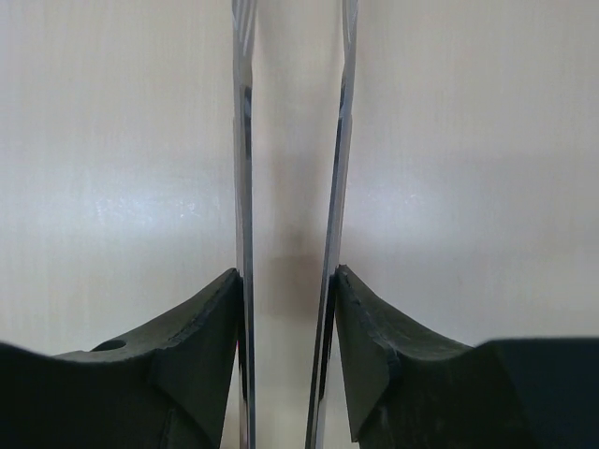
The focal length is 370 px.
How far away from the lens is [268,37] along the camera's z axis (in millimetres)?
179

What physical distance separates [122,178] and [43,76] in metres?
0.063

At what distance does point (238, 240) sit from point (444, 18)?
0.149m

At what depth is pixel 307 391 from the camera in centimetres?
18.7

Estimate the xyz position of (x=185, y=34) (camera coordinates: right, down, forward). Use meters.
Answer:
(-0.056, -0.094, 0.179)

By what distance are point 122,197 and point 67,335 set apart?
0.248 ft

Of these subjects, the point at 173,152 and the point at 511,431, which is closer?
the point at 511,431

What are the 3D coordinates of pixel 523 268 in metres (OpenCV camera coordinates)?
(0.112, 0.021, 0.185)

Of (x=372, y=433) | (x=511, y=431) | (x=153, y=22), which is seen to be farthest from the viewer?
(x=153, y=22)

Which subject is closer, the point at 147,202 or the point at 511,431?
the point at 511,431

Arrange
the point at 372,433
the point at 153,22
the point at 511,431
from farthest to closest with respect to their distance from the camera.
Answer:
the point at 153,22 → the point at 372,433 → the point at 511,431

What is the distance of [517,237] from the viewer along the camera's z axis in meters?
0.184

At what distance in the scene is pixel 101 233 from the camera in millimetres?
183

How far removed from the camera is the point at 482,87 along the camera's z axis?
0.593 ft

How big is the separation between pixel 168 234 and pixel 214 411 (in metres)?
0.110

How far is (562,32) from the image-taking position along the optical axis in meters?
0.180

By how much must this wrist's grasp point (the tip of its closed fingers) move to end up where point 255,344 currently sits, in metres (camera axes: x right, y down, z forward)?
(-0.018, 0.040, 0.037)

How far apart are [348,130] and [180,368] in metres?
0.143

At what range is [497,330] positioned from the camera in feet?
0.610

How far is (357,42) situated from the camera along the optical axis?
0.180 m

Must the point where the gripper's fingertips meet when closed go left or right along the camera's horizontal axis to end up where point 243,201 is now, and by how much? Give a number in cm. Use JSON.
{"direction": "left", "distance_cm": 2.3}

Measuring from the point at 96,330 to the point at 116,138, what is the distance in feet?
0.318

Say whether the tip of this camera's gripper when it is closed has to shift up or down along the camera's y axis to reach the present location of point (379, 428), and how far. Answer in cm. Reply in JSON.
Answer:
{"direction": "down", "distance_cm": 1.7}

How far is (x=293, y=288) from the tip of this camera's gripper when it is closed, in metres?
0.038

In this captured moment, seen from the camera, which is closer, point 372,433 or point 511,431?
point 511,431

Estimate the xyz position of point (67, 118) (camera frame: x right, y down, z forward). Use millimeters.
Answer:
(-115, -54, 181)

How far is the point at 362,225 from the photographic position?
0.184m
